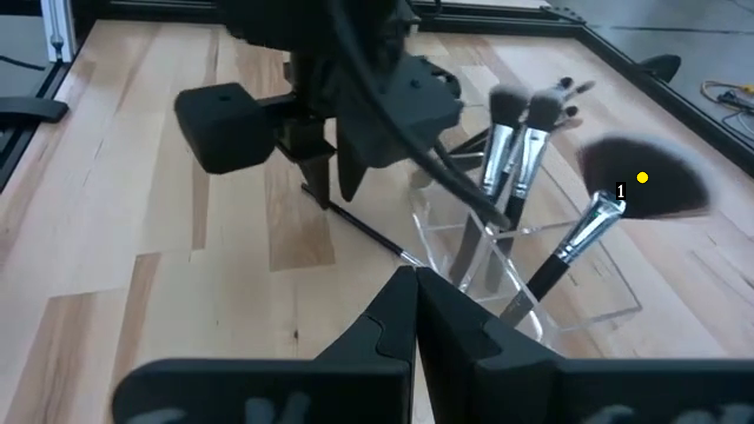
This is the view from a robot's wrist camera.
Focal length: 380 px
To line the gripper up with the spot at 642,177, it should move 0.123 m right and 0.005 m up.
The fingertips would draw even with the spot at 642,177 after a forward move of 0.092 m.
